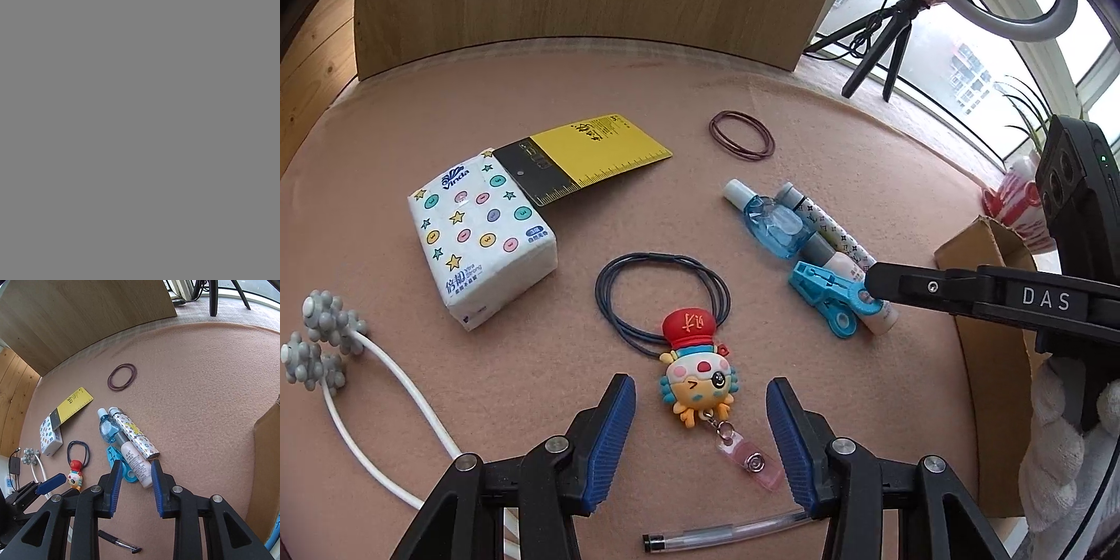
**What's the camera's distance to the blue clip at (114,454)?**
roughly 0.148m

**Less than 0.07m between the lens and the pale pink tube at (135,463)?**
no

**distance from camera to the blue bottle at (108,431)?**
roughly 0.162m

